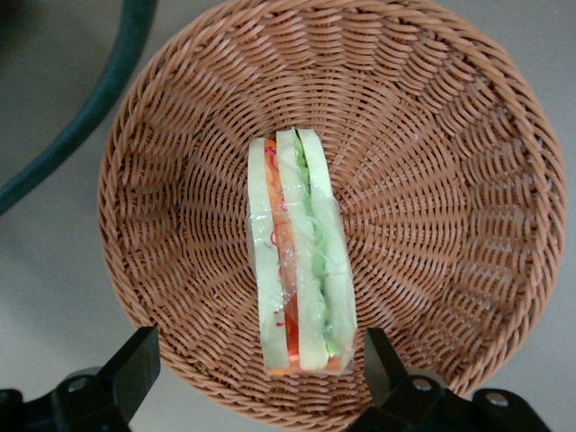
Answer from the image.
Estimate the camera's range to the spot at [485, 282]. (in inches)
Depth: 9.1 inches.
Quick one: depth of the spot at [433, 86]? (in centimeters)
Roughly 21.7 centimeters.
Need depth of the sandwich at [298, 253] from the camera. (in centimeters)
Its depth is about 18.1 centimeters.
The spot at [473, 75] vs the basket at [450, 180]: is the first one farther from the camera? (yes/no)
no
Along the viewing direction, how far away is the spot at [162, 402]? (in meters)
Approximately 0.332 meters.
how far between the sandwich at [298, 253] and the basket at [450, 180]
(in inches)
Looks like 5.1 inches.
